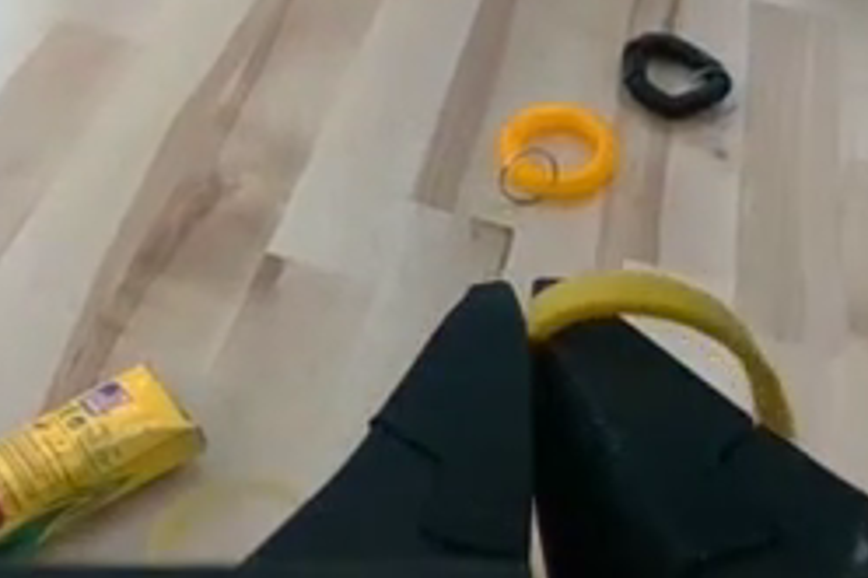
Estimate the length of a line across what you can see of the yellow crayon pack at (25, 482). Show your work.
Physical size ≈ 3.0 cm
Edges: (3, 440), (52, 533)
Size in the image = sqrt((52 - 3)^2 + (533 - 440)^2) = 105 px
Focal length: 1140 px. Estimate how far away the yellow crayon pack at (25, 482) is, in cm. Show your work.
Distance = focal length * physical size / size in the image = 1140 * 3.0 / 105 = 32.6 cm
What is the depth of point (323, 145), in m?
0.47
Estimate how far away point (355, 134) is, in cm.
47.7
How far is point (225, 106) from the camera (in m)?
0.48
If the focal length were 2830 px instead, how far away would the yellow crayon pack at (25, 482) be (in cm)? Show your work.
Distance = focal length * physical size / size in the image = 2830 * 3.0 / 105 = 80.9 cm
